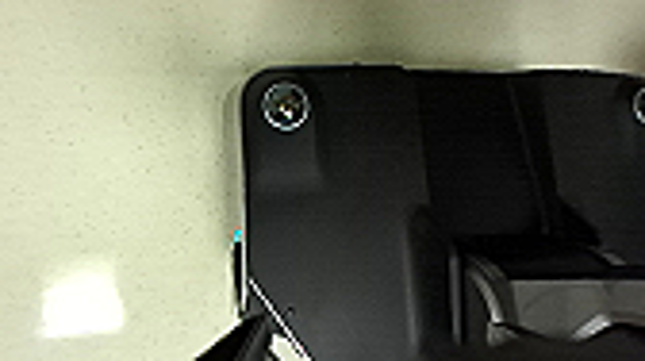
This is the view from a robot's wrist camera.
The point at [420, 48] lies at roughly 0.770 m from the camera.
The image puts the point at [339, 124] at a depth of 0.433 m.
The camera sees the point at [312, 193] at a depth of 0.419 m.
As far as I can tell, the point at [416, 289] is 0.402 m from the camera.
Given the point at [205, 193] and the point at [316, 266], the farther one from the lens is the point at [205, 193].
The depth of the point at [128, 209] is 0.667 m.
